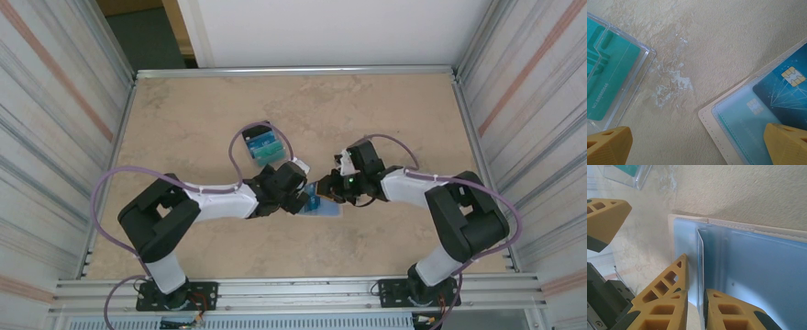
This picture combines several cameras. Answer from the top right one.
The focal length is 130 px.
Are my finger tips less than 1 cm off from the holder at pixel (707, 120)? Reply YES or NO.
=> NO.
